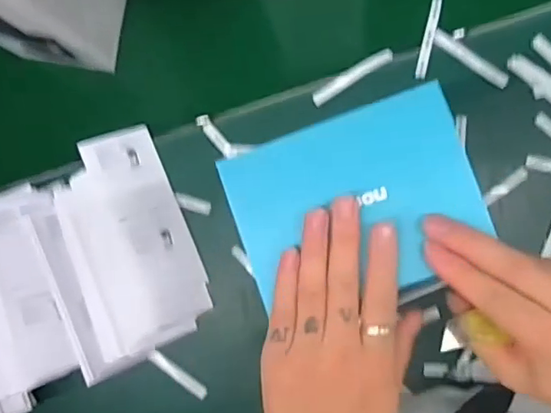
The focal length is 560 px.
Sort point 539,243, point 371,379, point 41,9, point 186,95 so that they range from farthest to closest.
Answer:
point 186,95
point 539,243
point 41,9
point 371,379

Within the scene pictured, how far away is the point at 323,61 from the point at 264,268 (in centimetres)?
51.3

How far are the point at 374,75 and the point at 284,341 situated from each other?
1.108ft

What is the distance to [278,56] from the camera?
79.2 cm

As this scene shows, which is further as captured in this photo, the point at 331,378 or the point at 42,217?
the point at 42,217

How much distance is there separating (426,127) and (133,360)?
390mm

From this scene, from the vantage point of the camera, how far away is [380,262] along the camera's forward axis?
1.093 ft

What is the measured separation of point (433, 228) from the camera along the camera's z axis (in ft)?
1.078

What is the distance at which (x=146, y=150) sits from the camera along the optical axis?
599 millimetres

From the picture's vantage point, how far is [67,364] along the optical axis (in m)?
0.558

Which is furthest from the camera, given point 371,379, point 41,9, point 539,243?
point 539,243

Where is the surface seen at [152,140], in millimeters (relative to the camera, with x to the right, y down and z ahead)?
(-132, -70, 604)

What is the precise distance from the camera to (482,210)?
33.4cm

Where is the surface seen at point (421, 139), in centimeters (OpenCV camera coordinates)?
(8.9, -4.1, 34.4)

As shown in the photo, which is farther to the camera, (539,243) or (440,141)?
(539,243)

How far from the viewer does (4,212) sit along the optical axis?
0.559 m

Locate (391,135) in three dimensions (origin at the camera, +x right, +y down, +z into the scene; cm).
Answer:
(7.2, -4.4, 34.8)

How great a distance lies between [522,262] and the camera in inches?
12.53

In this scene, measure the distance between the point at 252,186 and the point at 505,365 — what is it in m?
0.190

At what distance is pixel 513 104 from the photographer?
0.563 m

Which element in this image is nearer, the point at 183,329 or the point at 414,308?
the point at 414,308

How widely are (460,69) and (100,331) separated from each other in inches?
17.65

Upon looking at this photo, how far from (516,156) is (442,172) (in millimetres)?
265
